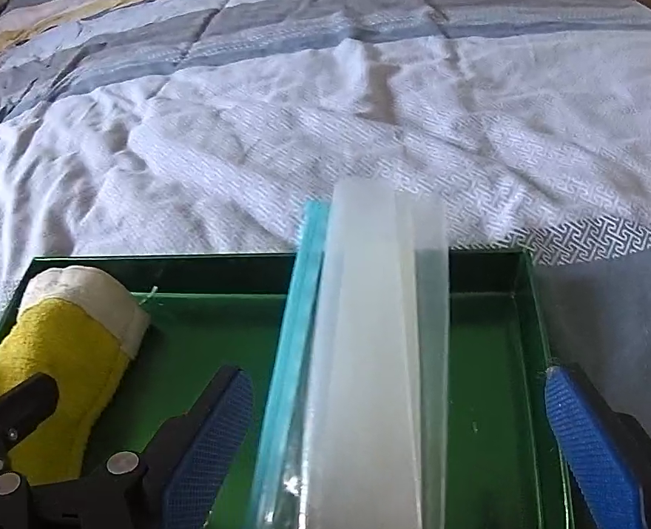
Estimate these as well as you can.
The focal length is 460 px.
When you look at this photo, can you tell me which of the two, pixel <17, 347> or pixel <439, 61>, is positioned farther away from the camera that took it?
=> pixel <439, 61>
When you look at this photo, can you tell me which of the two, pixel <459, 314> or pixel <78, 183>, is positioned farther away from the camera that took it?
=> pixel <78, 183>
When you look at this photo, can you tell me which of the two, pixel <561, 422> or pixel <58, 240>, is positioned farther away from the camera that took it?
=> pixel <58, 240>
